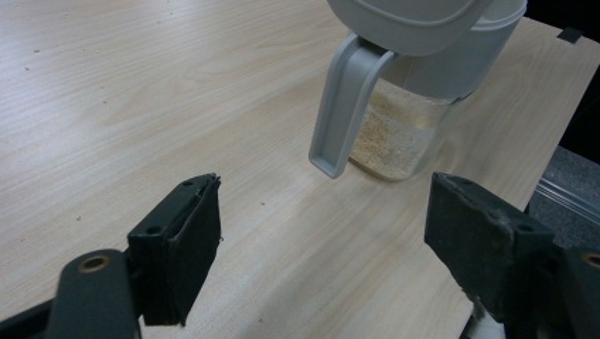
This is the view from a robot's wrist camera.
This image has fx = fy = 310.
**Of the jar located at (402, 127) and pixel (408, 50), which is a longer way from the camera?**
the jar located at (402, 127)

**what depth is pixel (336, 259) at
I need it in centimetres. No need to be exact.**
16 cm

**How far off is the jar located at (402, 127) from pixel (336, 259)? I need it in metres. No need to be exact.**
0.08 m

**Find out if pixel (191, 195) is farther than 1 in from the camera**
yes

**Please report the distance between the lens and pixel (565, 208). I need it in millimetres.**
999 mm

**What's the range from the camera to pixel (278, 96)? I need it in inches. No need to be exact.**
10 in

